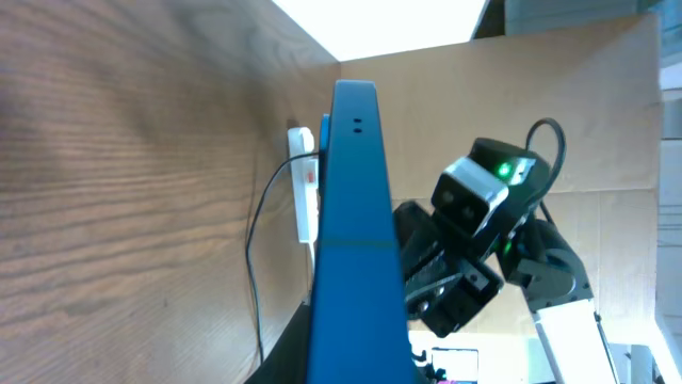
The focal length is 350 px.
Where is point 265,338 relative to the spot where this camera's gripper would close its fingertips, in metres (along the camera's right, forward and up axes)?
(-0.110, 0.394, -0.173)

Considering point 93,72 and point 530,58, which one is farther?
point 530,58

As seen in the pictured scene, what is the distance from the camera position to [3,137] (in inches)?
7.72

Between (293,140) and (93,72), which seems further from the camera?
(293,140)

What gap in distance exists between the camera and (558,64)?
2.736 feet

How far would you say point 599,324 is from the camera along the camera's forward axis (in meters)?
0.340

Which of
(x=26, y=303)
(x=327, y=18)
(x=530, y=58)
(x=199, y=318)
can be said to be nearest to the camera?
(x=26, y=303)

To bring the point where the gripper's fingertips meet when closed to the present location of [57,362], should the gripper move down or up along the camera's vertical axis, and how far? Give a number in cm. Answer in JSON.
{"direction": "down", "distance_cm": 7.4}

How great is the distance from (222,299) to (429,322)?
0.241m

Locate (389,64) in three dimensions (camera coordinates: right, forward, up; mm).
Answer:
(123, 936, 347)

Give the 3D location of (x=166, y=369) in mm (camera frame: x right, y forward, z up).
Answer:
(-159, 307, -158)

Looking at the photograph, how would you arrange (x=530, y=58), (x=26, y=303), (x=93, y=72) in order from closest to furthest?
1. (x=26, y=303)
2. (x=93, y=72)
3. (x=530, y=58)

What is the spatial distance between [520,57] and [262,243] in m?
0.773

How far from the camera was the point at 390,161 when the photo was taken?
977mm

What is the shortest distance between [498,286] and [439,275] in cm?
5.1

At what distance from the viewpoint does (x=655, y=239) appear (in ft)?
2.750

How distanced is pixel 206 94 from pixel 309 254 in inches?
15.37

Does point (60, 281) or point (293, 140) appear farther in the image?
point (293, 140)

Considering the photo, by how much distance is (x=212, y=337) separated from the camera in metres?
0.372

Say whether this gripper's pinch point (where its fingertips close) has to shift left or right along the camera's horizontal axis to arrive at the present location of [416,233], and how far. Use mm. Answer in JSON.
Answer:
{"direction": "right", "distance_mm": 57}

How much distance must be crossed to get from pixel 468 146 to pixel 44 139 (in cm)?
87.2

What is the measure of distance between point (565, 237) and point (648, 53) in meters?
0.466

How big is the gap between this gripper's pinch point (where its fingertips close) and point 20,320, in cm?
21.8

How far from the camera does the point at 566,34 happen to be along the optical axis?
82.3cm

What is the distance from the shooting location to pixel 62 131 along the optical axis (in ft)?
0.749

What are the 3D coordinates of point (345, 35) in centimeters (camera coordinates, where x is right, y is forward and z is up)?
(0.4, 80.0, 36.4)

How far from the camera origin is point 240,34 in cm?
46.8
